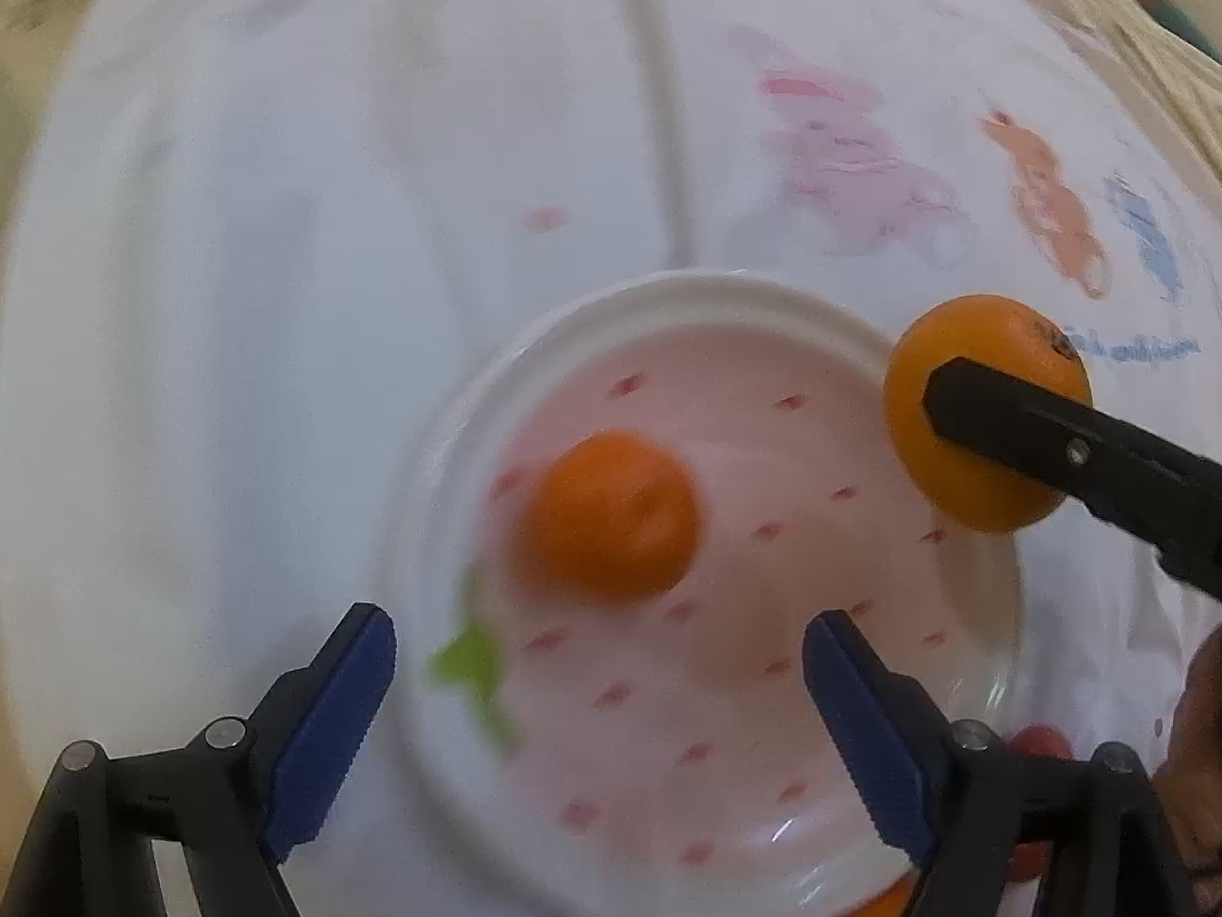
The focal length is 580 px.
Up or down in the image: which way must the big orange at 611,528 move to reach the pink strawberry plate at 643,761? down
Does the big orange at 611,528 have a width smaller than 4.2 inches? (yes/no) Yes.
